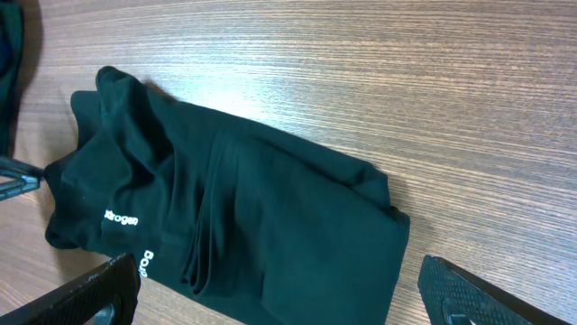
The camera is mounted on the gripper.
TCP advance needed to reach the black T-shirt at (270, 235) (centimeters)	13.3
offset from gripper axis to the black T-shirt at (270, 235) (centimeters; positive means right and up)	(-1.4, -9.2)
